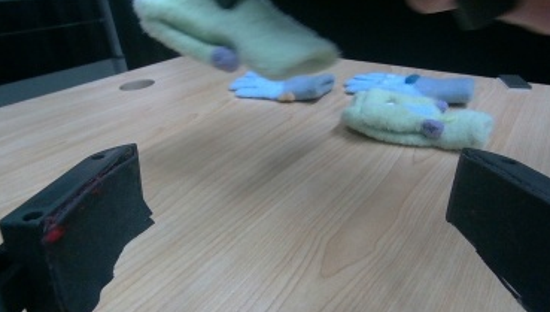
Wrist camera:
Looking through the camera, the surface at (270, 147) is about 0.279 m away.
Relative to the camera, the surface at (486, 173) sits at a depth of 0.077 m.
The surface at (106, 18) sits 1.514 m from the camera.
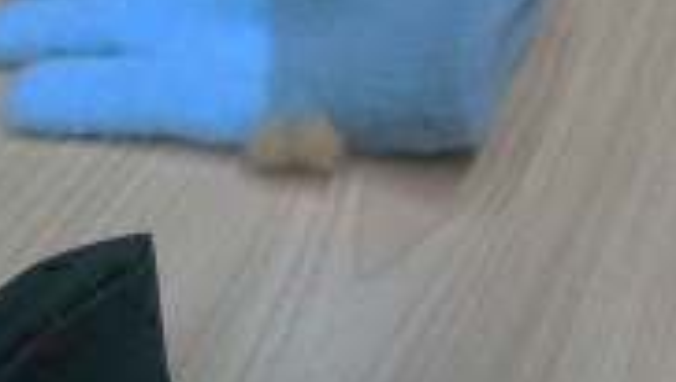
Looking through the camera, the surface at (146, 205) is about 0.163 m away.
Relative to the camera, the surface at (213, 228) sits at a depth of 0.156 m.
The surface at (53, 61) sits 0.188 m from the camera.
